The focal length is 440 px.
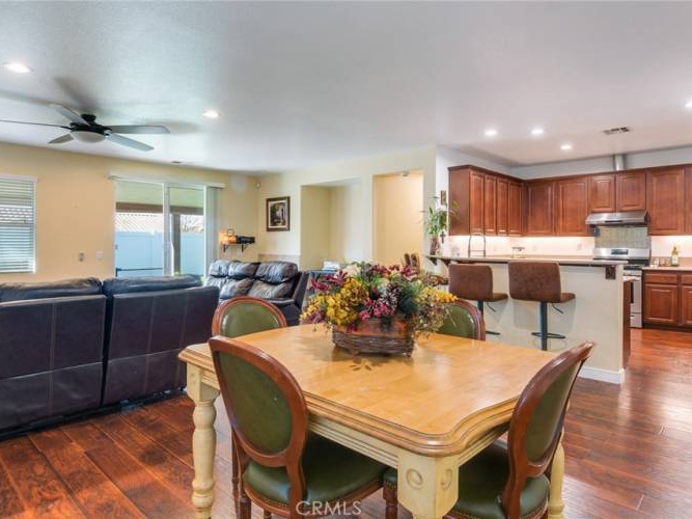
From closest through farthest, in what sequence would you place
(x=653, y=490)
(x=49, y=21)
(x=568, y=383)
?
(x=568, y=383) < (x=653, y=490) < (x=49, y=21)

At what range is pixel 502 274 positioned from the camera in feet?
14.5

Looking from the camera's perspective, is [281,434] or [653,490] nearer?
[281,434]

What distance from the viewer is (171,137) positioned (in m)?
5.39

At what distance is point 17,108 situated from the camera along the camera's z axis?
4.25m

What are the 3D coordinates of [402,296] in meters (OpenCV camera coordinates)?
(0.21, 0.14, 1.60)

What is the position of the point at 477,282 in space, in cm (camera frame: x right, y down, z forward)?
(125, 22, 409)

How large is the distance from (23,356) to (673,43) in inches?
179

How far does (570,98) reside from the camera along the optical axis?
3.84m

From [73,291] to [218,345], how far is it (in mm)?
2130

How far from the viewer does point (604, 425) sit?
2834mm

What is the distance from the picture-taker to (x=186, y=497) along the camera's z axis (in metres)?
2.08

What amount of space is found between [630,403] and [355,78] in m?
3.26

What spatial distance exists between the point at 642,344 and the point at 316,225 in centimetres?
524

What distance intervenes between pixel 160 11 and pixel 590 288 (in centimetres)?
388

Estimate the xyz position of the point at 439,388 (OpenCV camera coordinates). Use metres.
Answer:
(0.28, 0.39, 1.32)

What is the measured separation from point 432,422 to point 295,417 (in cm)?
39

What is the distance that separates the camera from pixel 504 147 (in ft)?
19.3

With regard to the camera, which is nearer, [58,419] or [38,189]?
[58,419]

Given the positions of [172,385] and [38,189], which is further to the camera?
[38,189]

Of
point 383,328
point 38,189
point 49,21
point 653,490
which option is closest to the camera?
point 383,328

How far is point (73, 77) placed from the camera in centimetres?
347

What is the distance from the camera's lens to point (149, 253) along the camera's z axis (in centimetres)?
725
